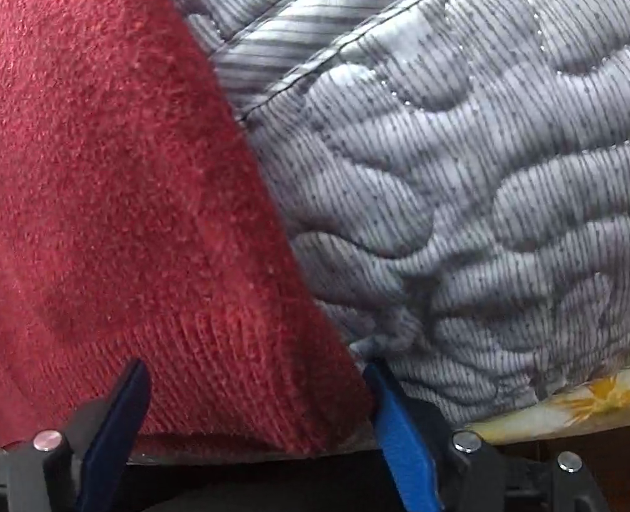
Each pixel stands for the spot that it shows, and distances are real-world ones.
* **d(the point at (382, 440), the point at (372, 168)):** 7.2 cm
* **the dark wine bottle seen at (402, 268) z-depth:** Not found
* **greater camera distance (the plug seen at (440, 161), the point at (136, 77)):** Not in view
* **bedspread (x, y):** (537, 161)
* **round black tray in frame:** 0
